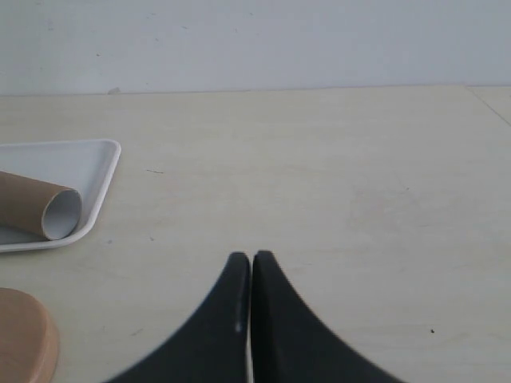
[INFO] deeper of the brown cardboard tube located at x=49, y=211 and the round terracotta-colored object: The brown cardboard tube
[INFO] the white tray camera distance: 48.4 cm
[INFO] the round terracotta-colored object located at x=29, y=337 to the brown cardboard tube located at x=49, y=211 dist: 13.6 cm
